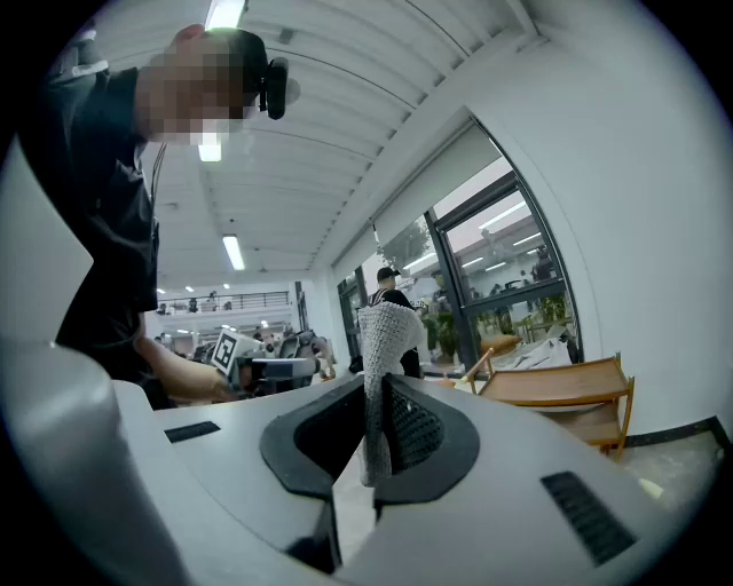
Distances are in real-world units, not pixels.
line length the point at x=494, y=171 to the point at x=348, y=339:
349.6 cm
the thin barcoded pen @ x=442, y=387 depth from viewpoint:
not in view
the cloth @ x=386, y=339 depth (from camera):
10.2 cm
